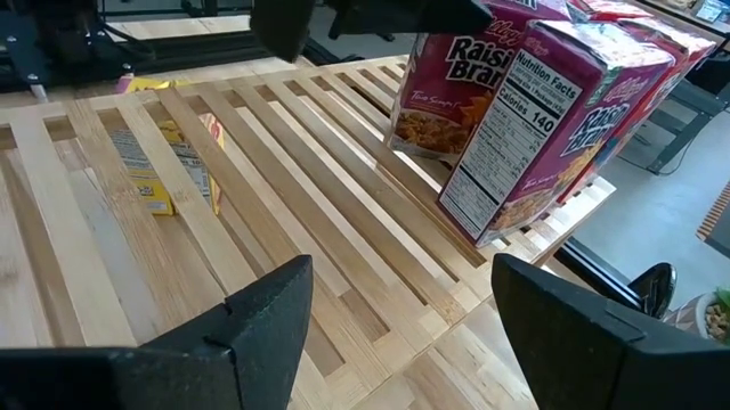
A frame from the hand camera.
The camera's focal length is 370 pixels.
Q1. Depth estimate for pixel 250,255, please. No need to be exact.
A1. 188 mm

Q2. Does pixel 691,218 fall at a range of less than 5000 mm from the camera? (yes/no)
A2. yes

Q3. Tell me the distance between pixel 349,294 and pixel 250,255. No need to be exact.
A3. 54 mm

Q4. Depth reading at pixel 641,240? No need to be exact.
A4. 1918 mm

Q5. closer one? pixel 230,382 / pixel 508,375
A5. pixel 230,382

